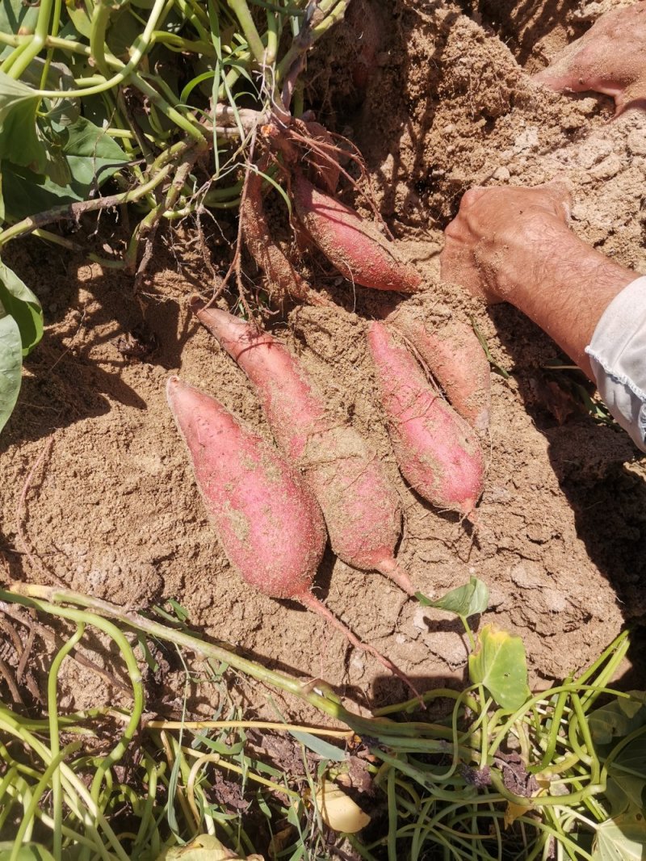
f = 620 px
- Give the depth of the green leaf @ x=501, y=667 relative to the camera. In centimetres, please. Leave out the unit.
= 37.4
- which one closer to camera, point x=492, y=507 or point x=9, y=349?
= point x=9, y=349
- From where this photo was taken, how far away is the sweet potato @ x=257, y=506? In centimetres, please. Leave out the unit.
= 41.1
